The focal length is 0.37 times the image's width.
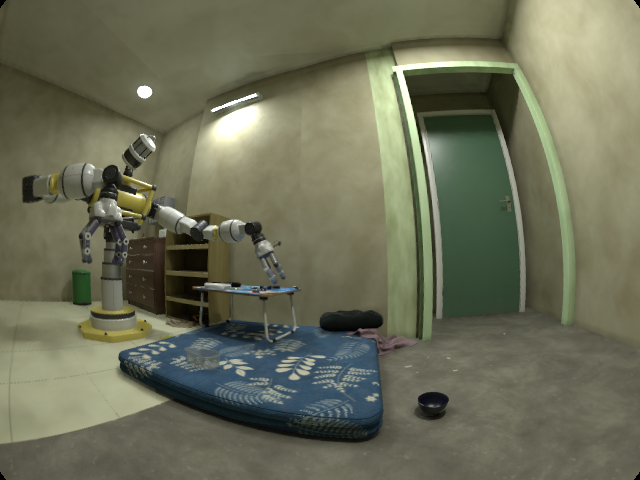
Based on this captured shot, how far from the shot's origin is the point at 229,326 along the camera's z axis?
1438 millimetres

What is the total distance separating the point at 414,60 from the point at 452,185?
1.191 meters

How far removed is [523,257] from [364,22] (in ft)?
8.213

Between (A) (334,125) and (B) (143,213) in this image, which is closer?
(B) (143,213)

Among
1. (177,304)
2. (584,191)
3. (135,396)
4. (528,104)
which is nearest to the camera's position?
(135,396)

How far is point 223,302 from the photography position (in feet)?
6.034

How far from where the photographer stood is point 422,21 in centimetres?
129.7

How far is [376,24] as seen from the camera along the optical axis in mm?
1422

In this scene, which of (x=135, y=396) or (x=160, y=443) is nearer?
(x=160, y=443)

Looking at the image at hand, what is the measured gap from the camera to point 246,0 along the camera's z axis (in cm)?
112.9

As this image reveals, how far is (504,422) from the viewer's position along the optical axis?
395 millimetres

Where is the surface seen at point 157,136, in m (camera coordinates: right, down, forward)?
(-2.476, -1.577, 2.802)

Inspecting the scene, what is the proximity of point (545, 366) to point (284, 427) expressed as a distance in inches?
42.72

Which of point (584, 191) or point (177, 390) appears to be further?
point (584, 191)

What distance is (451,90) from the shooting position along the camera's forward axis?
215.3 cm

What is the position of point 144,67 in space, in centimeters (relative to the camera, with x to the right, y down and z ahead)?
(-185.6, -182.5, 155.3)

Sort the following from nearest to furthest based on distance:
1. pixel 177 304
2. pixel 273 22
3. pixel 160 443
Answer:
pixel 160 443 → pixel 273 22 → pixel 177 304

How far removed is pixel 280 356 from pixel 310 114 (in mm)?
1878

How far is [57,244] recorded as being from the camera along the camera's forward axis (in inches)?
58.11

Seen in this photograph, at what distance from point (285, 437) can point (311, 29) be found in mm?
2604

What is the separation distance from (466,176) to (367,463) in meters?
2.273

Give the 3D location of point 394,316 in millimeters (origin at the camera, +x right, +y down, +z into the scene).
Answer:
(497, 510, 1481)

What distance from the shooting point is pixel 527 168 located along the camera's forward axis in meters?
1.549
